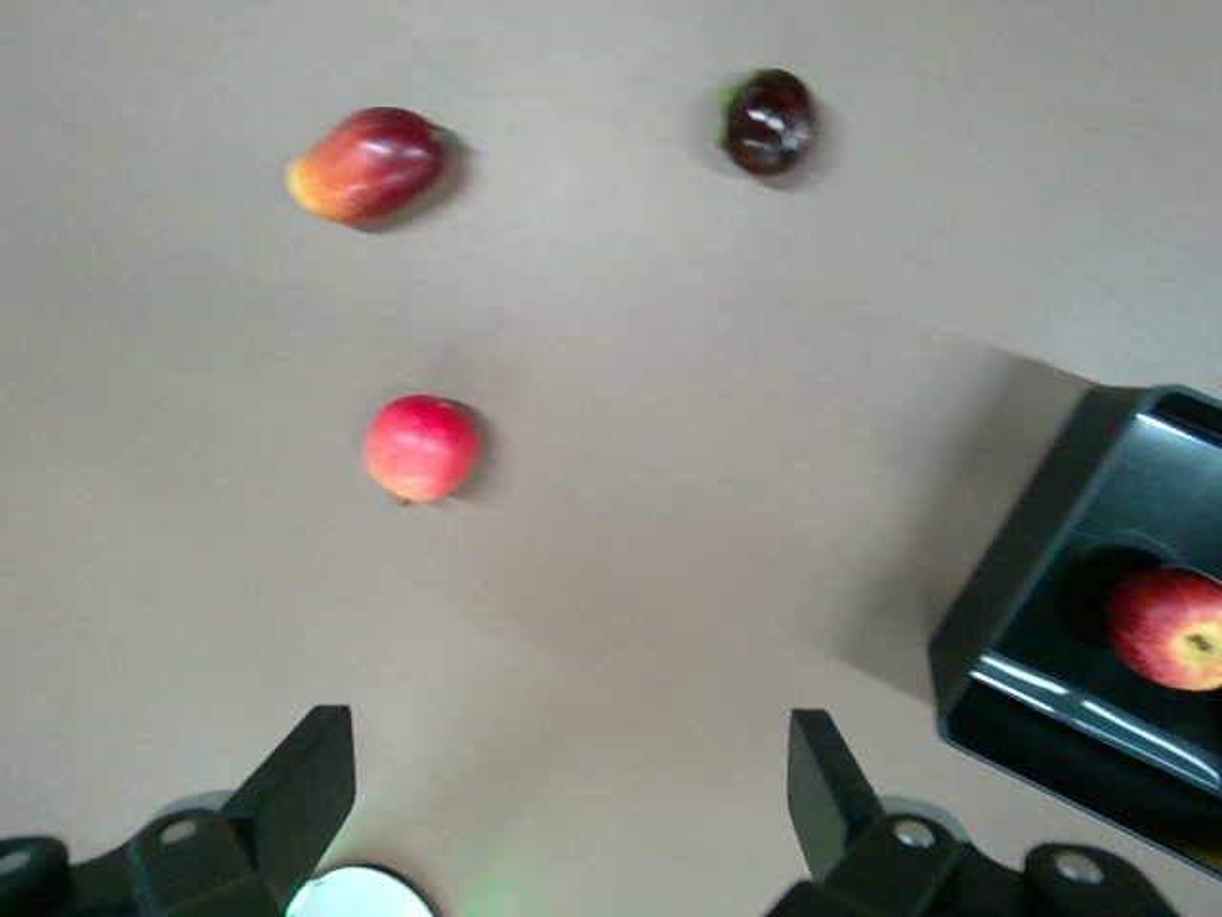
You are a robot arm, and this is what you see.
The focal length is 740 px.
Hey, can you tell me if the red-and-yellow apple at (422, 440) is narrower than 1 inch? (yes/no) no
Going by the photo, to move the red-and-yellow apple to where the box at (1033, 688) is, would you go right or left? right
Up or down in the image: which way must the box at (1033, 688) move to reach the red-and-yellow apple? up
